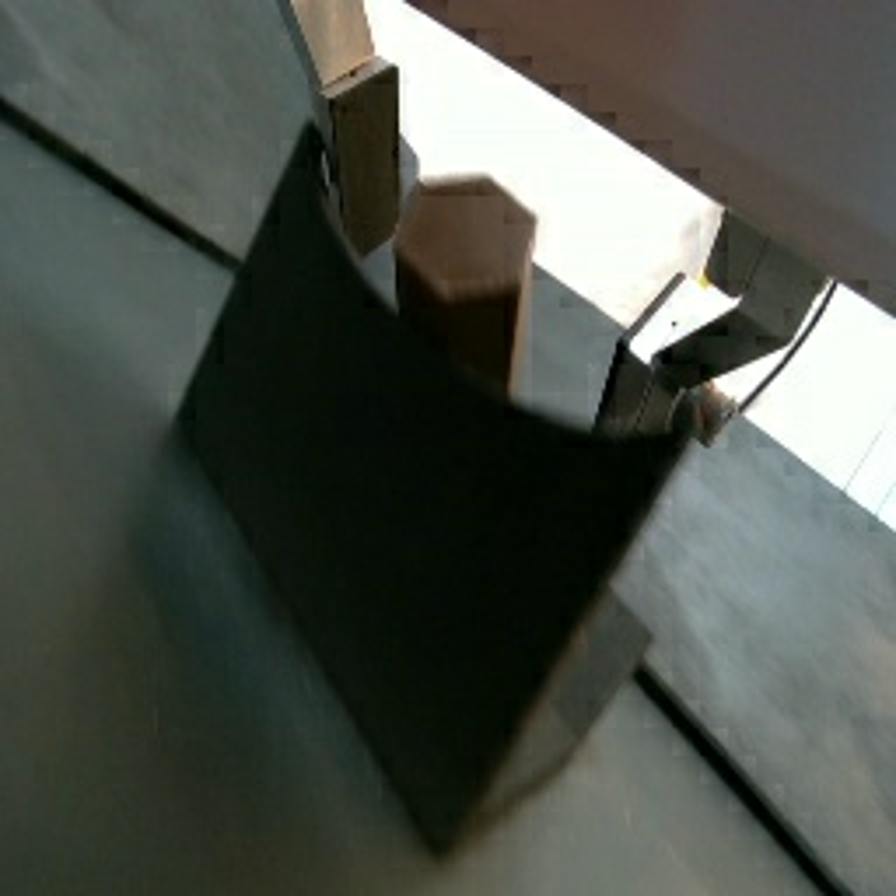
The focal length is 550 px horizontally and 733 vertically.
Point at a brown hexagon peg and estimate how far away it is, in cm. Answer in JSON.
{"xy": [463, 246], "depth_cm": 11.9}
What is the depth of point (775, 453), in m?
0.39
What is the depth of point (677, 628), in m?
0.31
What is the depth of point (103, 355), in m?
0.16
